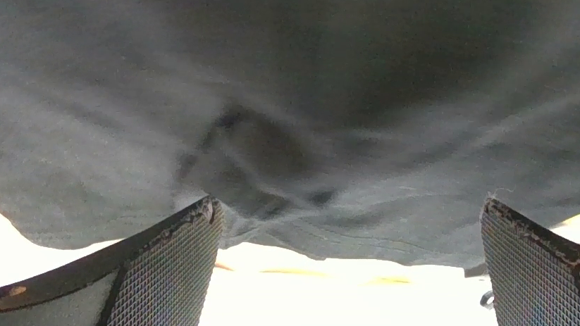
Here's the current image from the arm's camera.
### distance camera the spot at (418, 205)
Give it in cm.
21 cm

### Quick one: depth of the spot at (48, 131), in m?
0.17 m

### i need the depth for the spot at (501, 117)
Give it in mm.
129 mm

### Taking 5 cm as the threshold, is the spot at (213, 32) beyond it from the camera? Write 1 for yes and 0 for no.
1

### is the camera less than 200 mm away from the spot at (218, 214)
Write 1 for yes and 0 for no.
1

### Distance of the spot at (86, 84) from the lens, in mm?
133 mm

